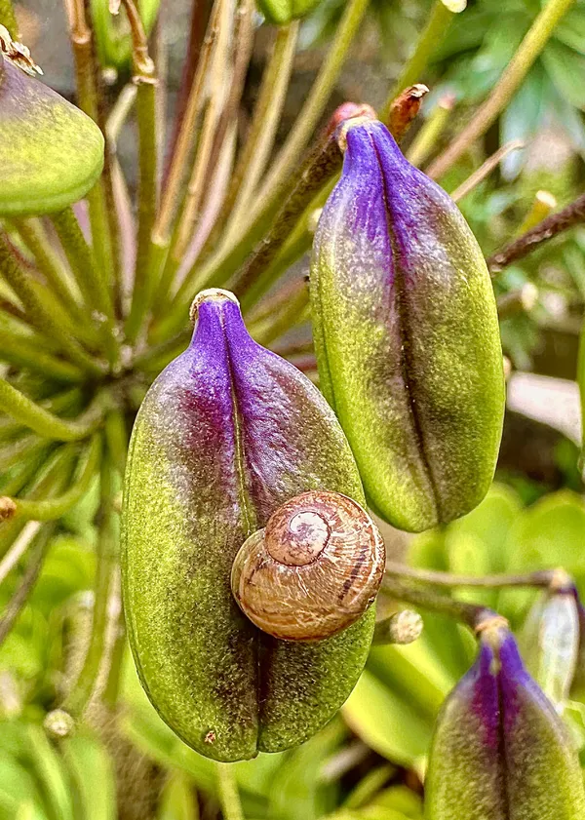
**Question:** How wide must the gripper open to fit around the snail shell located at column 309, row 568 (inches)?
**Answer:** I'd put it at 0.5 inches.

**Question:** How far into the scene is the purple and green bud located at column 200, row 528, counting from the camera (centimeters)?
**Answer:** Close to 9.3 centimeters.

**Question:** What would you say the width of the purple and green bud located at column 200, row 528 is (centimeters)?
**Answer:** 2.1 centimeters

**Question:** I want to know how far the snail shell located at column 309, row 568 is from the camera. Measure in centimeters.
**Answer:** I'd say 8.4 centimeters.

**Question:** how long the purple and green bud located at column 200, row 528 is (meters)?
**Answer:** I make the purple and green bud located at column 200, row 528 about 0.041 meters.

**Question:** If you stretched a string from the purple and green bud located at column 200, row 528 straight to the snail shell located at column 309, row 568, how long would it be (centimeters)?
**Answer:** ~1.3 centimeters

